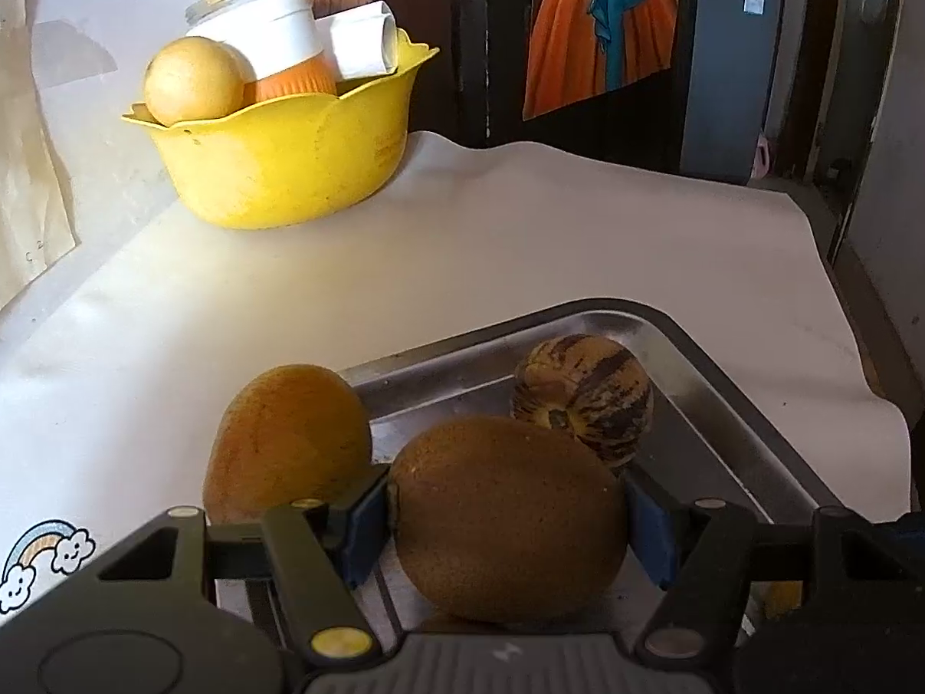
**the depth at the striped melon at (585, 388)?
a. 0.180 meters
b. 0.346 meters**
a. 0.180 meters

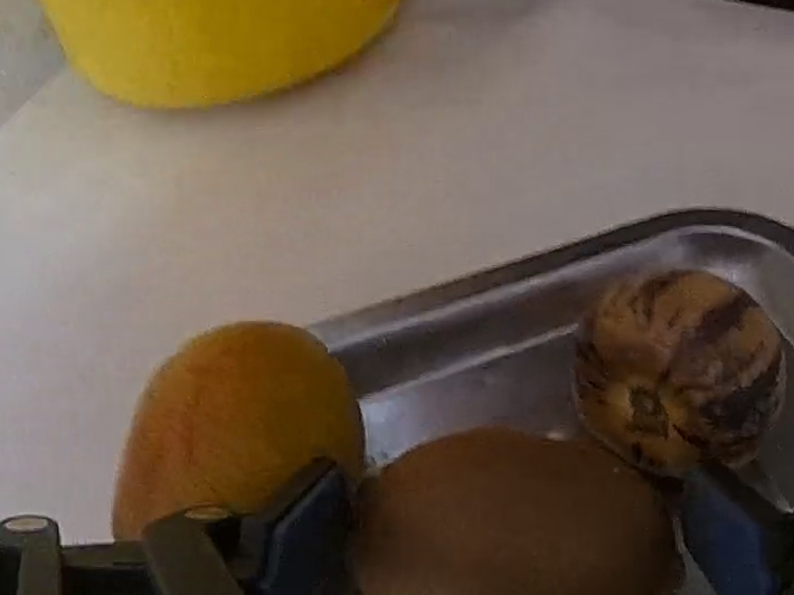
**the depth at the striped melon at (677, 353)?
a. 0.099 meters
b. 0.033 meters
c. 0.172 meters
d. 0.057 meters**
c. 0.172 meters

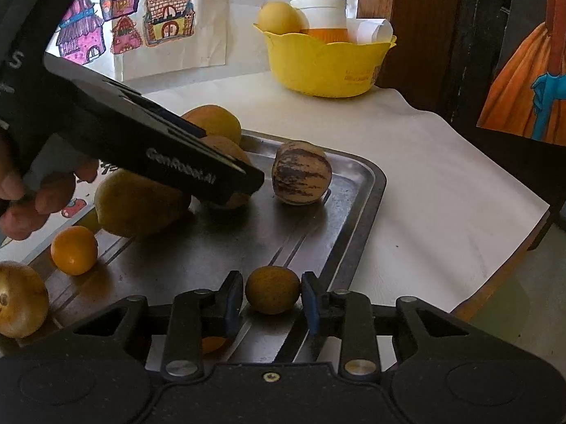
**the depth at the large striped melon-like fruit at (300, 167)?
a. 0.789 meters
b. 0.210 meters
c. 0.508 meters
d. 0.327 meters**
b. 0.210 meters

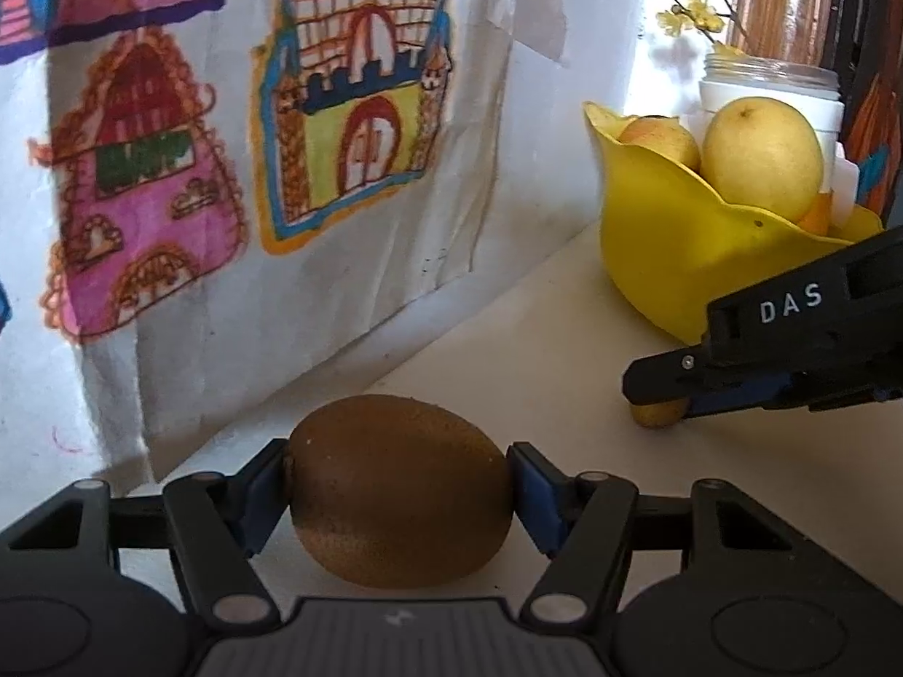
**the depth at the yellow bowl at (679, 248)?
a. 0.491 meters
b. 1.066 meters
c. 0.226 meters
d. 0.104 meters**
c. 0.226 meters

